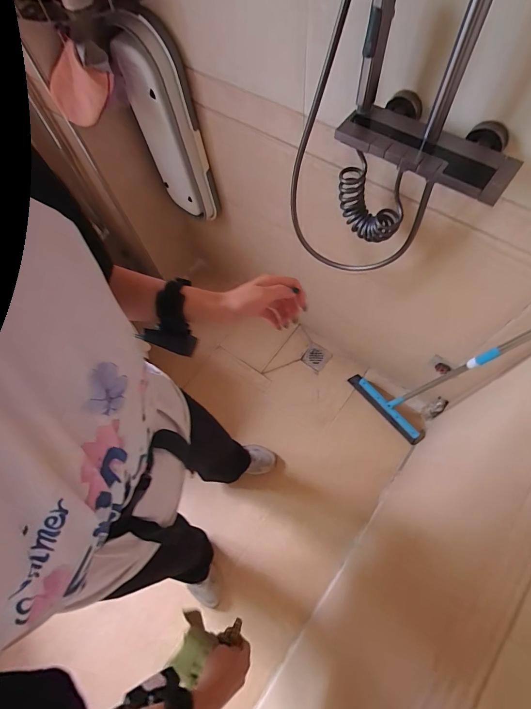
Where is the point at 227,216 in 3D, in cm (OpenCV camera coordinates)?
(-12.6, -45.6, 116.3)

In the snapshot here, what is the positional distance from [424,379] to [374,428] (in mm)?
264

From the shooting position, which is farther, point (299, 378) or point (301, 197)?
point (299, 378)

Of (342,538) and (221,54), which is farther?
(342,538)

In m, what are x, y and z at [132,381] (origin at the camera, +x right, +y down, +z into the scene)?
(-0.115, 0.023, 0.306)

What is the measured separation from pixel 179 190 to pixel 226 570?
4.121 ft

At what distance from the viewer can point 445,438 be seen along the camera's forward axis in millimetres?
1228

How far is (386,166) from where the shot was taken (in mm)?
709

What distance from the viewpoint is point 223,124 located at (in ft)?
2.865

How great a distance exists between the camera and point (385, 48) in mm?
514

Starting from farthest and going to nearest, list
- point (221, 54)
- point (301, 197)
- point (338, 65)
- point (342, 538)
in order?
point (342, 538), point (301, 197), point (221, 54), point (338, 65)

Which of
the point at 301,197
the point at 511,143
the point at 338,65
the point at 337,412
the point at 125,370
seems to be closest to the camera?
the point at 125,370

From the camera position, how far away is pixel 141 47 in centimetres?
75.5

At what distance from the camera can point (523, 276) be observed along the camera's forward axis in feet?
2.290

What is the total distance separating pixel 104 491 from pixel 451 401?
1253 millimetres

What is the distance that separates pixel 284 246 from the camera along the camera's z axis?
45.34 inches

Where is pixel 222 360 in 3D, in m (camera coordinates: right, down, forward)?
(-0.182, 0.024, 1.498)

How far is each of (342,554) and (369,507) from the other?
18.4cm

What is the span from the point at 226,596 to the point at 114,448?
109.1 centimetres

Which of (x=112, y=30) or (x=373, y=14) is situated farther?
(x=112, y=30)

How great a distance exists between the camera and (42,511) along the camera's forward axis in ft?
0.738

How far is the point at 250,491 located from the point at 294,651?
19.48 inches

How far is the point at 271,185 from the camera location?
38.11 inches
